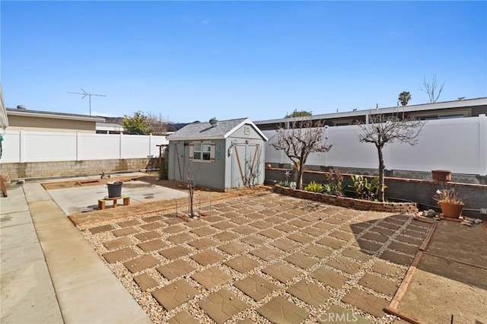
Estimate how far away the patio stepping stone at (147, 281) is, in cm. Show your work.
Endpoints: (133, 278), (158, 285)
True size ≈ 34.4 cm
Size in the image = sqrt((158 - 133)^2 + (285 - 278)^2) = 26 px
Focal length ≈ 230 px
Distance from the camera = focal length * true size / size in the image = 230 * 34.4 / 26 = 304.3 cm
